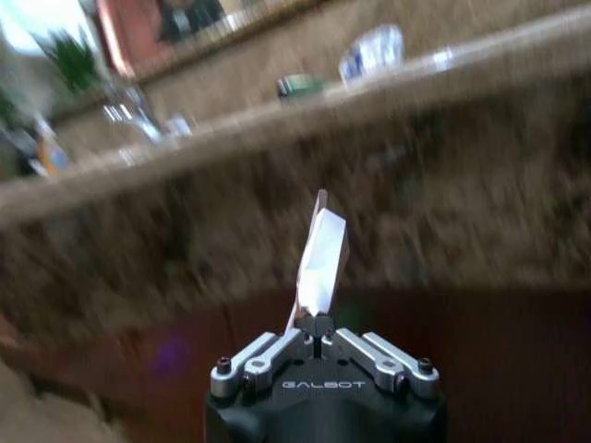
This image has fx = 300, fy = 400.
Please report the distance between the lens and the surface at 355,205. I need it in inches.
15.5
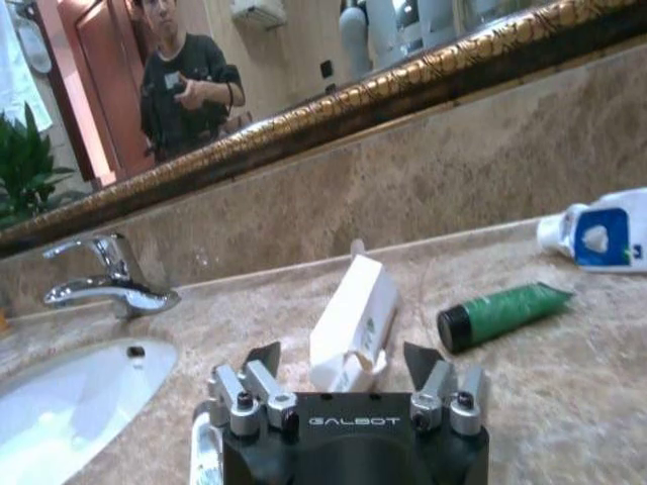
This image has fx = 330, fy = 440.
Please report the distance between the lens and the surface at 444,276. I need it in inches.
14.1
